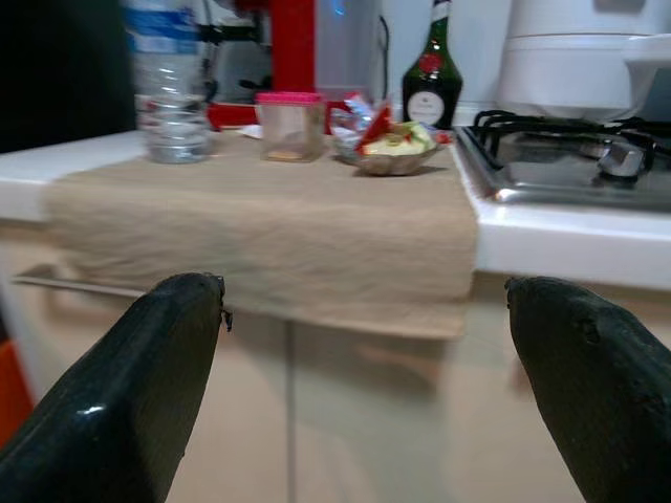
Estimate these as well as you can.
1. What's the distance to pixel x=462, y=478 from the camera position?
15.3 in
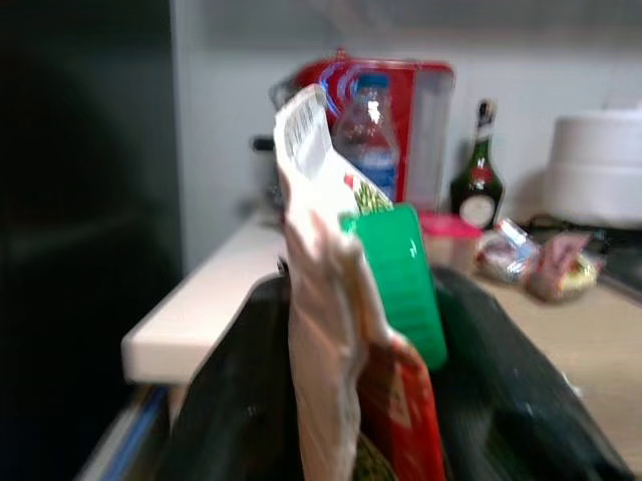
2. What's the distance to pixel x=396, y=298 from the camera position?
2.6 in
